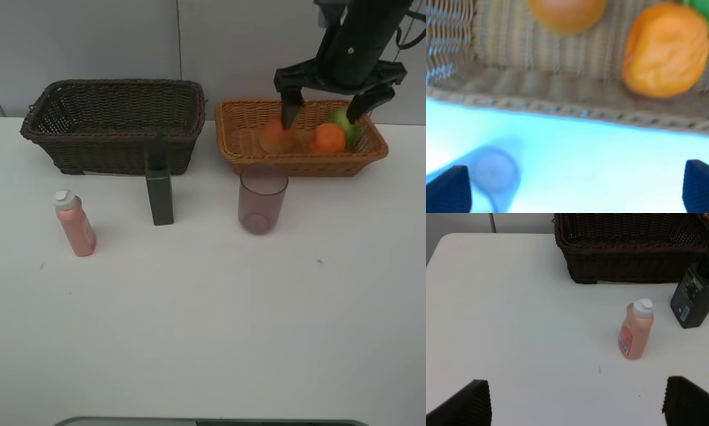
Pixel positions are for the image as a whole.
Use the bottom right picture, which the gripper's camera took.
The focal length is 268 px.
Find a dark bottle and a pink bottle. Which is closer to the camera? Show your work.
Dark bottle: at (690, 297), depth ≈ 45.0 cm
Pink bottle: at (636, 330), depth ≈ 38.9 cm
Compare the depths: 38.9 < 45.0
Closer to the camera: pink bottle
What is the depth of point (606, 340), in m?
0.466
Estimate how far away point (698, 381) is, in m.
0.418
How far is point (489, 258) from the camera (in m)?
0.609
